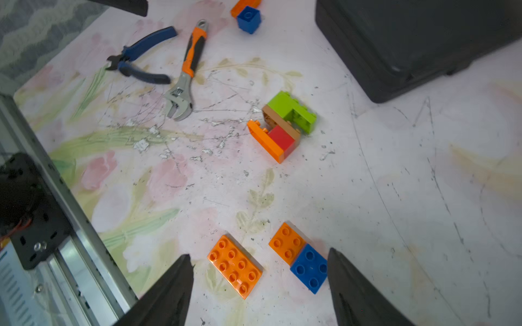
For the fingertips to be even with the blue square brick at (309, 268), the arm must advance 0.059 m.
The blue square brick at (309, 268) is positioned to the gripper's right.
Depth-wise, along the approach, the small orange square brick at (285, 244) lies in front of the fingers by 0.088 m.
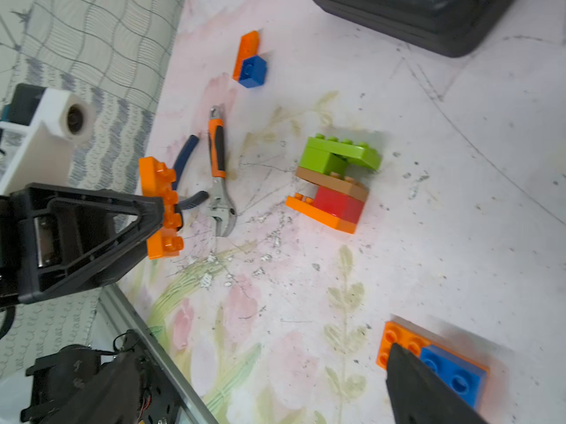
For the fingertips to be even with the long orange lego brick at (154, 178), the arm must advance 0.117 m.
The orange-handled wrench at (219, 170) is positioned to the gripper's left.
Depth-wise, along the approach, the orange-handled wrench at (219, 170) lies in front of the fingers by 0.332 m.
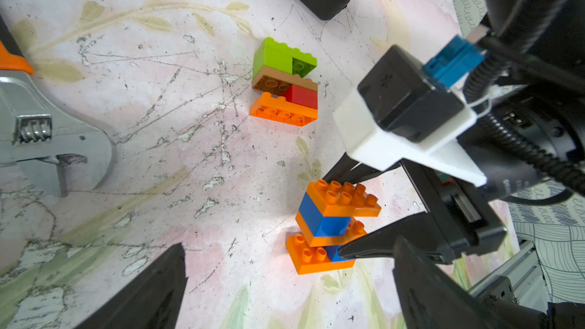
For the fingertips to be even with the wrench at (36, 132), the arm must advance 0.057 m.
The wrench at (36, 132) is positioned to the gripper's left.
